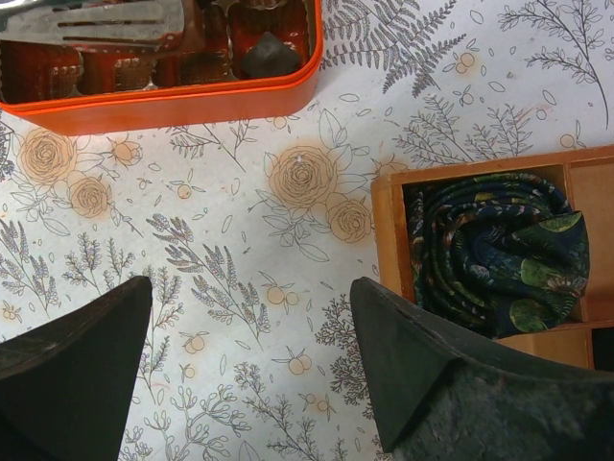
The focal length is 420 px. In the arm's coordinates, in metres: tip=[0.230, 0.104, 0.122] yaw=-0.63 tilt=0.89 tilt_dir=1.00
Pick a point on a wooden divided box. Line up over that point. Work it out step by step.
Wooden divided box: at (602, 177)
Going straight down, the gripper lands at: (267, 265)
Gap right in the image ≈ 0.204 m
Gap up in the image ≈ 0.052 m
Image right, in the arm's axes = (cos(yaw), sin(yaw)) = (cos(-0.63), sin(-0.63)) = (0.808, -0.589)
Image up, in the arm's axes = (-sin(yaw), cos(yaw)) = (0.589, 0.808)
Move = gap right × image right + gap up × image up = 0.204 × (0.808, -0.589) + 0.052 × (0.589, 0.808) = (0.195, -0.078) m
Goal = tip + move = (0.230, 0.104) + (0.195, -0.078) = (0.425, 0.026) m
Distance to move = √(0.195² + (-0.078)²) = 0.210 m
Lined up to begin with (within 0.02 m)? 0.210 ≥ 0.02, so no
